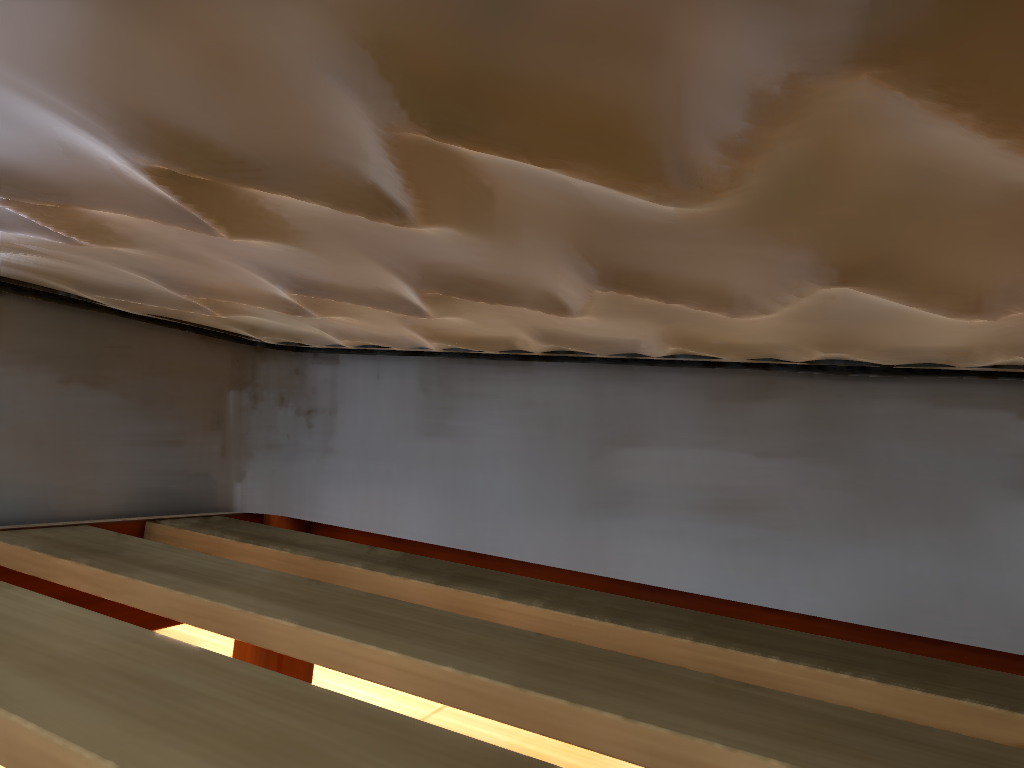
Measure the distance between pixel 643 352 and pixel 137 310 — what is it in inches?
20.60

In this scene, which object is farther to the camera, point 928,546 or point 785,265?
point 928,546

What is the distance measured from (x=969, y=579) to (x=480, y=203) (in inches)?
19.90

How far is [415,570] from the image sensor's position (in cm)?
59.8

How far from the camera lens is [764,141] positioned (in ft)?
0.656

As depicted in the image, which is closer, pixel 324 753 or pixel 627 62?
pixel 627 62

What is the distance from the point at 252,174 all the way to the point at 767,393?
1.611ft

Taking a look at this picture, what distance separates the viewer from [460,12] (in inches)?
6.41

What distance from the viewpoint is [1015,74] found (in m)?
0.158

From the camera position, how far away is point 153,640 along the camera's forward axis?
352mm

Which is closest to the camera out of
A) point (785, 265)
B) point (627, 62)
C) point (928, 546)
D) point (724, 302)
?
point (627, 62)

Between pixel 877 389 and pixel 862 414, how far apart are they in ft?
0.081

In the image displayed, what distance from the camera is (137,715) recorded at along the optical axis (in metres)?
0.266

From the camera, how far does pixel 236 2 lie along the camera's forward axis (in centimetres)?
16.8

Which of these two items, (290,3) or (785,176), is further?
(785,176)

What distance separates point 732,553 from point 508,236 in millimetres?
409

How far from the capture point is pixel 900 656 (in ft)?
1.545

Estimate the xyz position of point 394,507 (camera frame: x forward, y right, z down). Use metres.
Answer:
(0.772, -0.138, 0.145)

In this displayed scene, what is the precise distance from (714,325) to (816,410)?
0.157 m

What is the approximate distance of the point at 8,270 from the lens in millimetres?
566

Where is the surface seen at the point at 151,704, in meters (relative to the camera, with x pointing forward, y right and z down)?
(0.277, -0.152, 0.135)

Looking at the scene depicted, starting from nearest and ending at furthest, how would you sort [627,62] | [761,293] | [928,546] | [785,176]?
1. [627,62]
2. [785,176]
3. [761,293]
4. [928,546]

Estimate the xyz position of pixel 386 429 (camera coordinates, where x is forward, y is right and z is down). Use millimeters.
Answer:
(791, -151, 55)
